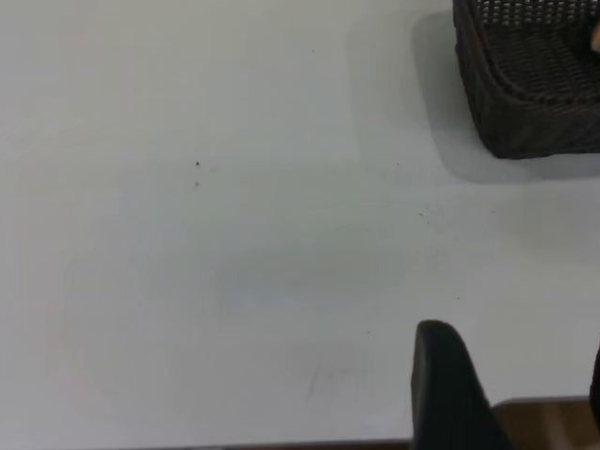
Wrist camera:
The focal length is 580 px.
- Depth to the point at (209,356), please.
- 16.8 inches
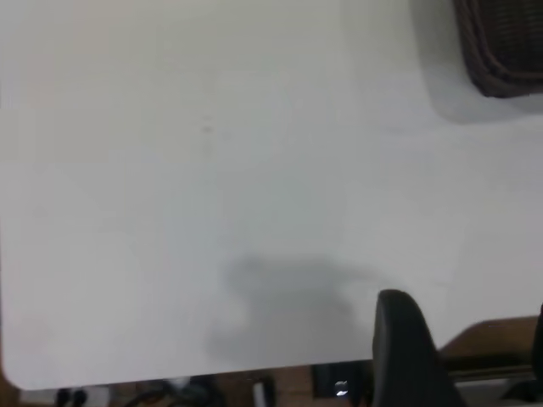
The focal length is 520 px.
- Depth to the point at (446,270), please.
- 18.6 inches
